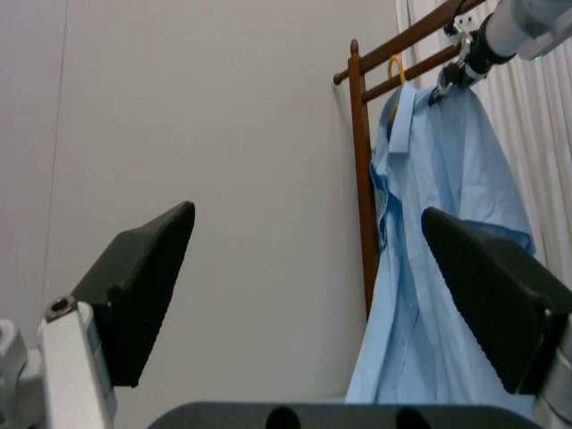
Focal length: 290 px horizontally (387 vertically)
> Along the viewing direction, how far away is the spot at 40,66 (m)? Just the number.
0.44
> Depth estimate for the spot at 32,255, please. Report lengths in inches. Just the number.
16
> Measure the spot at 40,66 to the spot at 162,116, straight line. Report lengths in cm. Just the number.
18
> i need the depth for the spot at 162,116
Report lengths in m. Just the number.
0.55
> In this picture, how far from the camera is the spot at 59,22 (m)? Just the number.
0.47
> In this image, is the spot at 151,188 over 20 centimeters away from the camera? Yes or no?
yes
